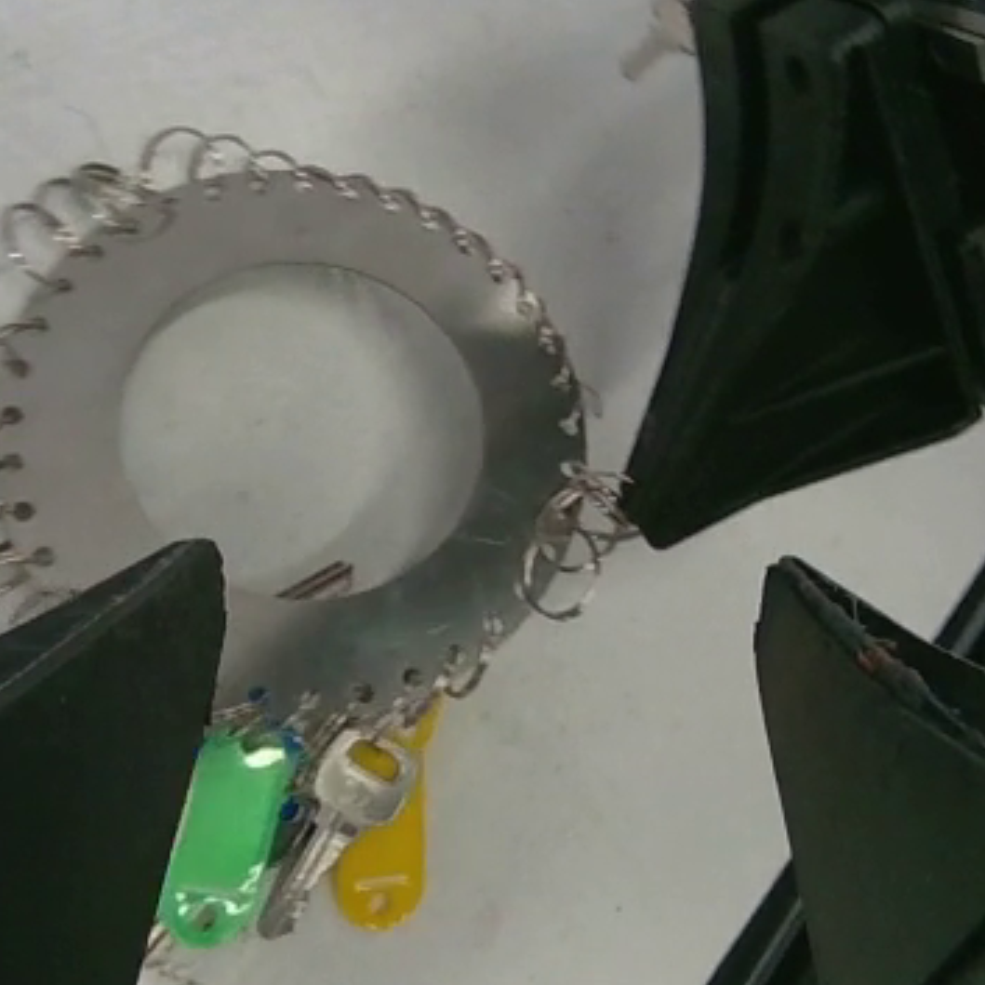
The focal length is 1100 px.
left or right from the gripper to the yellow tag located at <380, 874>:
left
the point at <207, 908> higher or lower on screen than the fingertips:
lower
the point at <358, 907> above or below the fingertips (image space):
below
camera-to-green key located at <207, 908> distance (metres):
0.24
